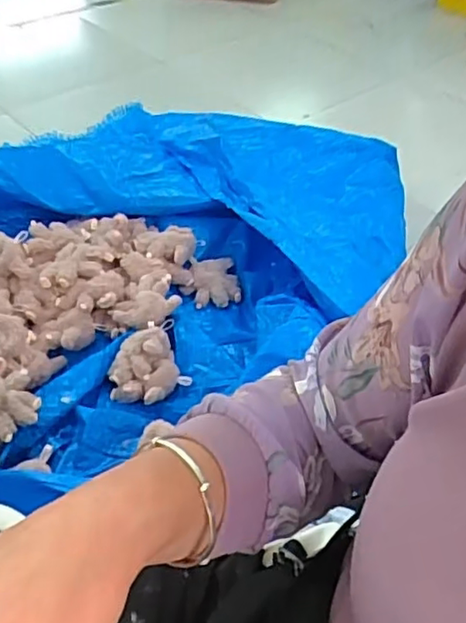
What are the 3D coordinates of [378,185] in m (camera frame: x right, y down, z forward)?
(0.320, -0.278, 1.345)

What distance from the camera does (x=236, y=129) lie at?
1.393 m

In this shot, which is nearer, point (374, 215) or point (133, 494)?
point (133, 494)

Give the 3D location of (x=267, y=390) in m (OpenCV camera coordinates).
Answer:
(0.022, 0.051, 0.396)

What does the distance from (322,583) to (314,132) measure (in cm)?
115.0

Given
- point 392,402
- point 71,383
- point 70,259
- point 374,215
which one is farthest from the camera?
point 374,215

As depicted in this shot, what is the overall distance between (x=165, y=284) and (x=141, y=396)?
0.226 m

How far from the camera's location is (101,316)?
1155 mm

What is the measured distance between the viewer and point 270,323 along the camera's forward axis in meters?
1.048

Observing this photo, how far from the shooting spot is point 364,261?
1.131m

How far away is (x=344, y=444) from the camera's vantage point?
0.376 metres

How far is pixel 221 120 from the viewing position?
4.632 ft

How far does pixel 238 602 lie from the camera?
418 millimetres

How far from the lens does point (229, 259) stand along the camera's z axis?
4.261 ft

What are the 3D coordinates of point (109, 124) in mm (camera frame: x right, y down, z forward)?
(-308, -463, 1504)

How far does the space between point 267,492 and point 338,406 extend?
0.067 m

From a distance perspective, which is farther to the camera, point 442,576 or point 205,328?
point 205,328

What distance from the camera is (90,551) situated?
0.239 metres

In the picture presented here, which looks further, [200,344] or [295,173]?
[295,173]

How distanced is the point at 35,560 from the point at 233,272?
3.519 feet

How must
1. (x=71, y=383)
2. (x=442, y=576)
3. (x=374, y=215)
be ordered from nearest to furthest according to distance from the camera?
(x=442, y=576) < (x=71, y=383) < (x=374, y=215)

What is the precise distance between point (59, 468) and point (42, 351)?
0.238 m

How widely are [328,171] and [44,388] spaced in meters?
0.764
